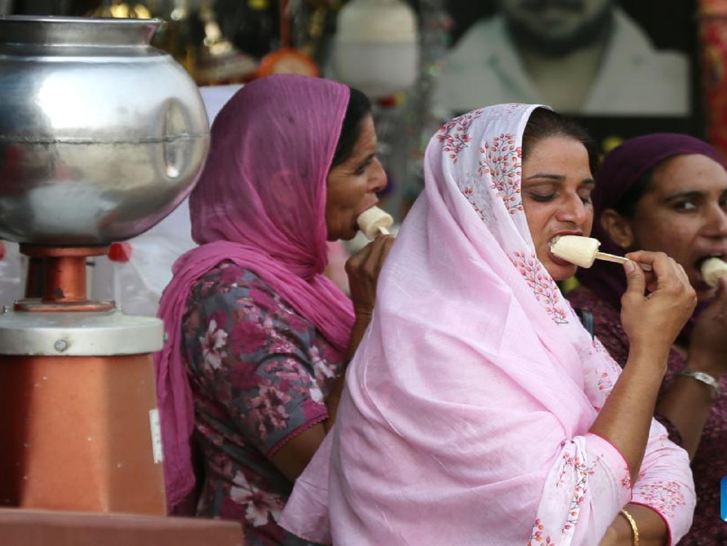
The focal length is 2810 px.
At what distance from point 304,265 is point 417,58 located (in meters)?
6.90

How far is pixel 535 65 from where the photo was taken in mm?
15342

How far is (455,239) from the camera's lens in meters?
4.70

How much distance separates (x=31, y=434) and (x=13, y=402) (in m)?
0.06

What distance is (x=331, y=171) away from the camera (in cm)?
599

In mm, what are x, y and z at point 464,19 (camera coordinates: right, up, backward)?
(545, 1370, -15183)

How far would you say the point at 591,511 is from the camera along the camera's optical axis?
14.3 feet

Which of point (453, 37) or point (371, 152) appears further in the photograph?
point (453, 37)

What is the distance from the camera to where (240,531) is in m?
3.97

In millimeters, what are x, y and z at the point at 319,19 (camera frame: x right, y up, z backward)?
(-194, 1128, -12530)

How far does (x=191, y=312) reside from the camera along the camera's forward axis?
5.48 meters

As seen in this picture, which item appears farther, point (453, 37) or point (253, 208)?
point (453, 37)

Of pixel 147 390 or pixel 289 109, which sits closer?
pixel 147 390

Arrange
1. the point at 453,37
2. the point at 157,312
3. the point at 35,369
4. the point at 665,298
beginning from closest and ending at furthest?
the point at 35,369 < the point at 665,298 < the point at 157,312 < the point at 453,37

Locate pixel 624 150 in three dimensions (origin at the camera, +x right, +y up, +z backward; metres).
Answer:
(0.62, 0.29, -6.71)

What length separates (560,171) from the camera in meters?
4.91

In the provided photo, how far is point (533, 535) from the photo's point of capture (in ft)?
14.2

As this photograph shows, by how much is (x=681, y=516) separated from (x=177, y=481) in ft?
4.12

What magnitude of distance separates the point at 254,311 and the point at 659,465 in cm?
94

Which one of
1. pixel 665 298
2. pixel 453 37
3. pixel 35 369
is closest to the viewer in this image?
pixel 35 369

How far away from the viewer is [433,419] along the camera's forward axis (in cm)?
447

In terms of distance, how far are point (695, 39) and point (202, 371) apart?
998 centimetres

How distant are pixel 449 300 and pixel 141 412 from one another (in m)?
0.74
